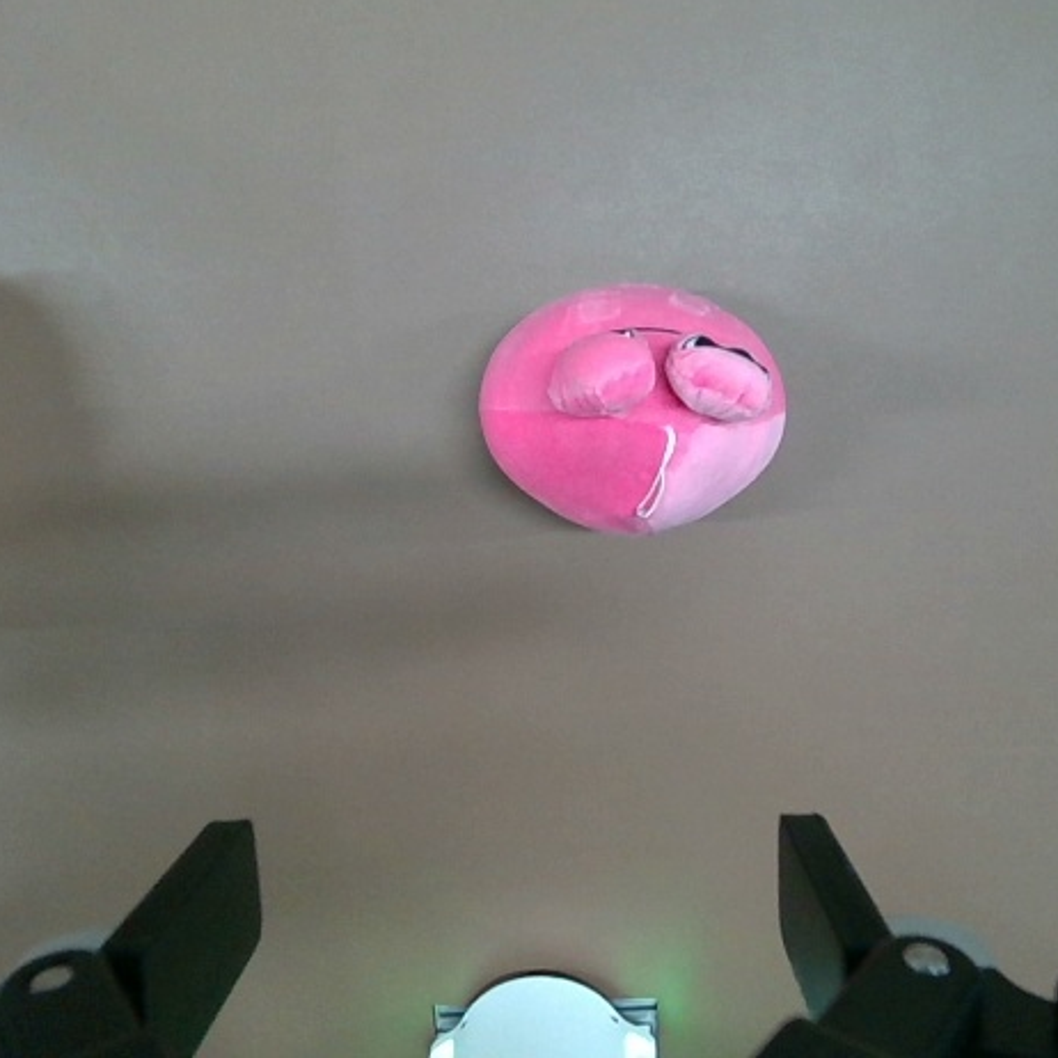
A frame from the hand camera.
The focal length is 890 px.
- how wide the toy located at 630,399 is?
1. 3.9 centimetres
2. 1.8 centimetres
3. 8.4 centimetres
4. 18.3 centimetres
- 4
